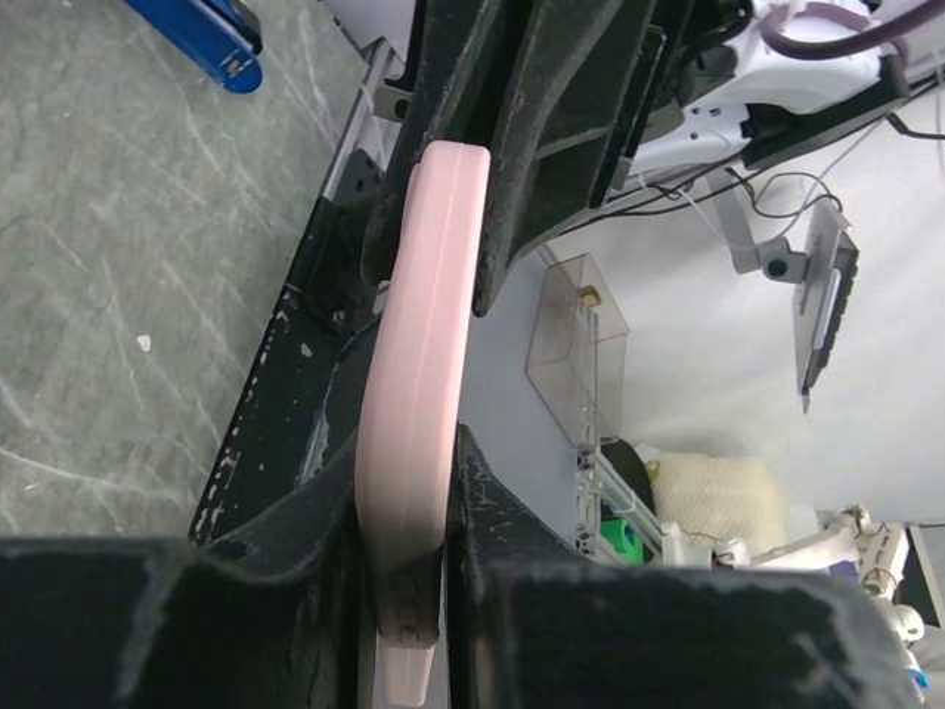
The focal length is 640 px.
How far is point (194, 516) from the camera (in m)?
0.375
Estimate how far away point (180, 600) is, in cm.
3.7
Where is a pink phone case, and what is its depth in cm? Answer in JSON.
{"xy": [406, 436], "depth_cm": 7.6}
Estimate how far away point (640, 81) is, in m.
0.166
